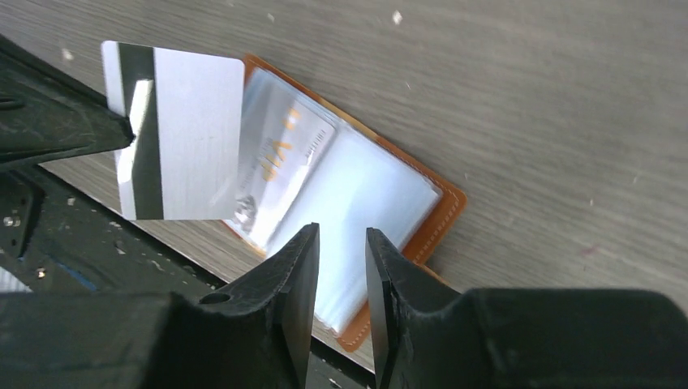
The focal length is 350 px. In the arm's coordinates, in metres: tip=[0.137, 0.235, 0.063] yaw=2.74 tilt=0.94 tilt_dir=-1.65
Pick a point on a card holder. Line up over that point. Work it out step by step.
Card holder: pixel (419, 243)
Where the gripper would land: (362, 229)
Offset right in the image ≈ 0.027 m
Offset up in the image ≈ -0.006 m
Image right, in the arm's axes = (cos(yaw), sin(yaw)) = (cos(2.74), sin(2.74)) = (-0.920, 0.391)
Image up, in the arm's axes = (-sin(yaw), cos(yaw)) = (-0.391, -0.920)
Move = offset right × image right + offset up × image up = 0.027 × (-0.920, 0.391) + (-0.006) × (-0.391, -0.920) = (-0.022, 0.016) m
Goal = tip + move = (0.137, 0.235) + (-0.022, 0.016) = (0.115, 0.251) m
Length of the move = √((-0.022)² + 0.016²) = 0.027 m
Lined up to begin with (within 0.02 m)? 0.027 ≥ 0.02, so no
